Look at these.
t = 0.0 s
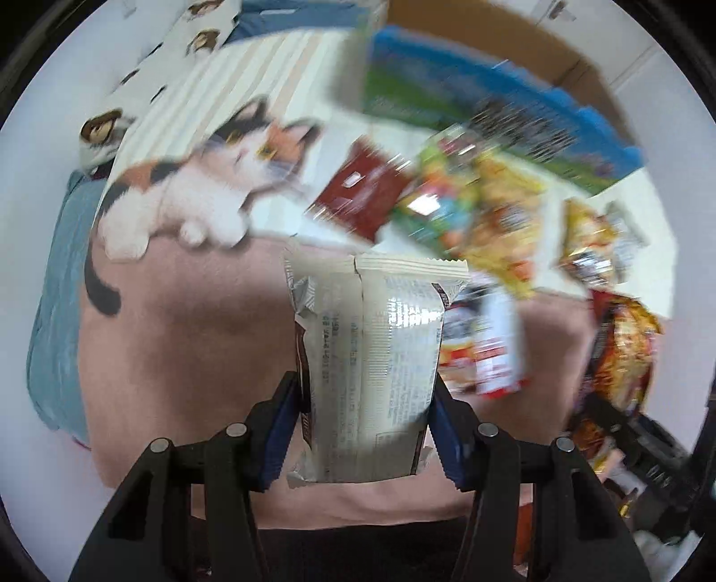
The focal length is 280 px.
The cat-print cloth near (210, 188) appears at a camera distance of 22.6 cm.
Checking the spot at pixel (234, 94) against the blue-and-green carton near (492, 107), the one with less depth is the blue-and-green carton near (492, 107).
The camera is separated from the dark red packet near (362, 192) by 23.0 cm.
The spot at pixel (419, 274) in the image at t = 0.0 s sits 9.9 cm from the camera.
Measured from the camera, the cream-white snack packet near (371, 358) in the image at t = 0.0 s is 8.8 cm away.
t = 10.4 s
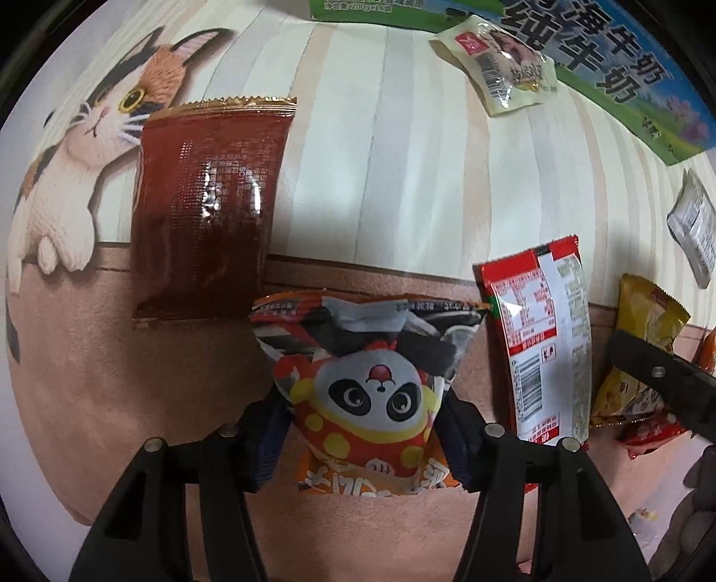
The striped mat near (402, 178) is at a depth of 12.8 cm.
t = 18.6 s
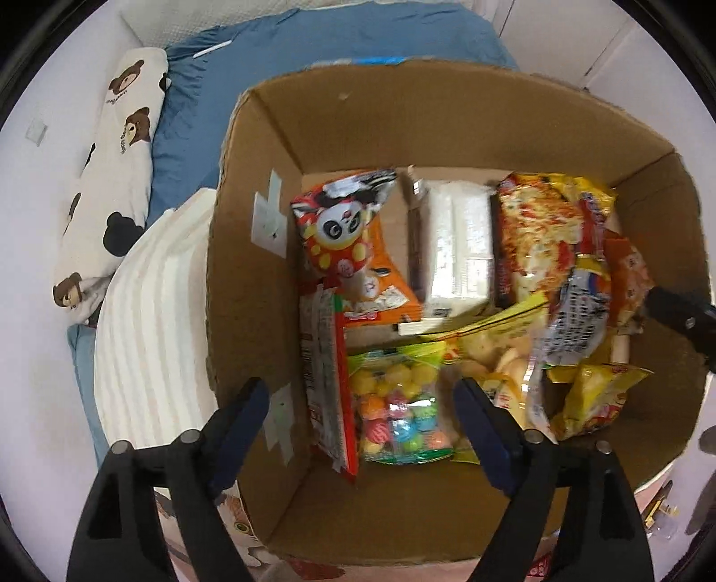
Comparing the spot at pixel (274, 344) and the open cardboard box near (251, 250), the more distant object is the spot at pixel (274, 344).
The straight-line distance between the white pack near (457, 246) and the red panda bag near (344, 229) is 7.3 cm.
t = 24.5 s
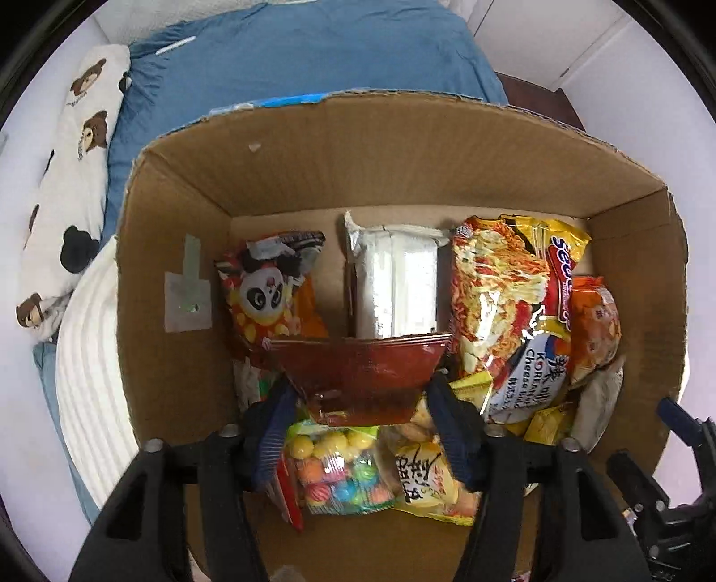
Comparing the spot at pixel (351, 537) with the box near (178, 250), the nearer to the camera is the box near (178, 250).
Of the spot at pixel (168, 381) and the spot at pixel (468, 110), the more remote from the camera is the spot at pixel (168, 381).
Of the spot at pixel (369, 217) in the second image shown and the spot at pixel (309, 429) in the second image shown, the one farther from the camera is the spot at pixel (369, 217) in the second image shown.
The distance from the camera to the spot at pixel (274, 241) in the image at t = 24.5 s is 14.6 cm.
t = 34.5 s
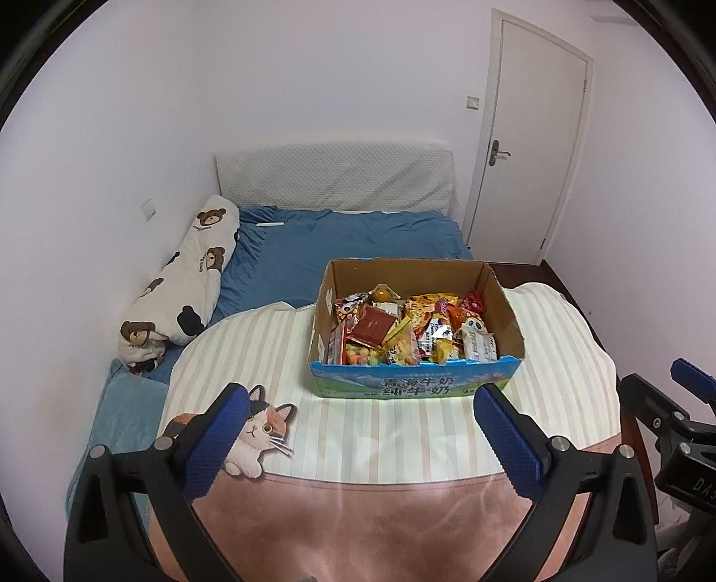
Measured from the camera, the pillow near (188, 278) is 104.0 cm away.
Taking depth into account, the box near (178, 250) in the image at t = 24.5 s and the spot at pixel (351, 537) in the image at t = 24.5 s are 21.7 cm apart.
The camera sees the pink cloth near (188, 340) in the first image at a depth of 21.8 cm.
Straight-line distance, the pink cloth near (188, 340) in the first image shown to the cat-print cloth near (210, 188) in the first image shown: 14.7 cm.
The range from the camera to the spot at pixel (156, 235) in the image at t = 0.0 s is 22.4 cm.
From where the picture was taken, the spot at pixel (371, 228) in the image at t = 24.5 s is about 16.8 cm away.
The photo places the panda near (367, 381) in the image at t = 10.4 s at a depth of 7.7 cm.
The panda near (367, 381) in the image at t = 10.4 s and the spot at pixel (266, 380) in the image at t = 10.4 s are 7.4 cm apart.
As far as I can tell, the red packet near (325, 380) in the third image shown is 17.0 cm from the camera.
